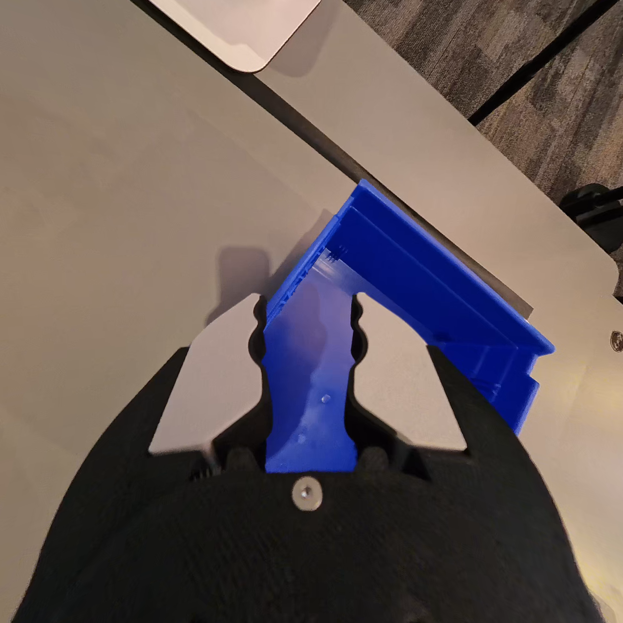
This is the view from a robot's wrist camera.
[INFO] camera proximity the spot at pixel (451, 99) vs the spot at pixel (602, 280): spot at pixel (602, 280)
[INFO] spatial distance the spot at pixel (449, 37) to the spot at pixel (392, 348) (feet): 6.3
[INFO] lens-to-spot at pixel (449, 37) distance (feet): 4.2
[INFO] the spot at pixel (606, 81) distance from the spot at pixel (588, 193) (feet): 2.9
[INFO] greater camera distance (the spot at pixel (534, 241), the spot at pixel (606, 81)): spot at pixel (606, 81)
